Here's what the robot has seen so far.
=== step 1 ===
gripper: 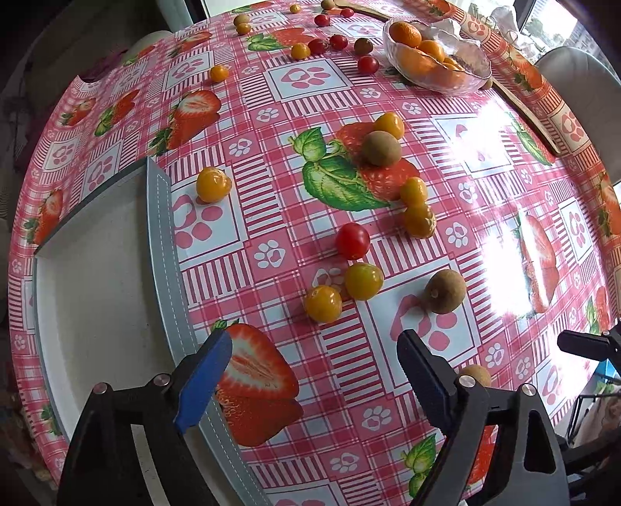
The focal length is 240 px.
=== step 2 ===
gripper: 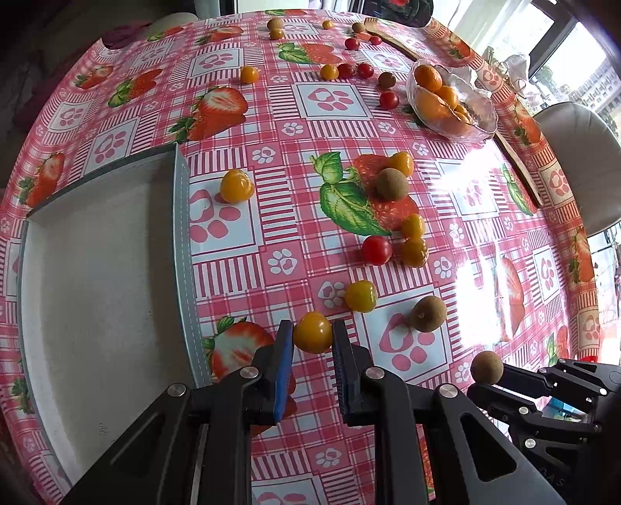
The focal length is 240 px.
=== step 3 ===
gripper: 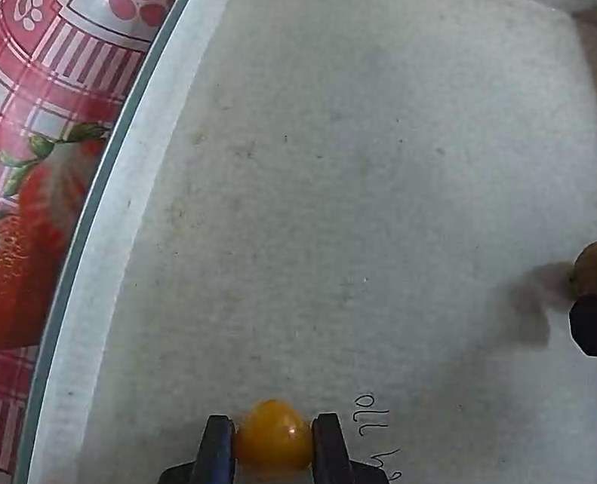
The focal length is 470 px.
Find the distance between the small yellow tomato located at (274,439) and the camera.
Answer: 0.105 m
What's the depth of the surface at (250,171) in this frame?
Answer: 0.156 m
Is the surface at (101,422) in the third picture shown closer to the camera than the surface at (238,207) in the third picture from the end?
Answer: Yep
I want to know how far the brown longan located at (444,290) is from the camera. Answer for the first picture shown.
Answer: 0.120 m
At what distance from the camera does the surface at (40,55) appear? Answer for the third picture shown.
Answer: 0.152 m
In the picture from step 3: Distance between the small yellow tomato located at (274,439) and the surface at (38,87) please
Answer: 0.150 m
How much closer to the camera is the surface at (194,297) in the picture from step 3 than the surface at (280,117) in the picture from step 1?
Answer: 0.032 m
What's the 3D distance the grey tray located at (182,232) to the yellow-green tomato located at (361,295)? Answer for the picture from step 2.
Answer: 0.124 m
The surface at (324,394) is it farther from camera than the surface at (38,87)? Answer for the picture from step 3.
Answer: Nope
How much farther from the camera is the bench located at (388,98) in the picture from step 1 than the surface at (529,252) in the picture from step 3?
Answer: 0.034 m
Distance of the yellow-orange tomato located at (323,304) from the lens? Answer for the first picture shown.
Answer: 0.127 m
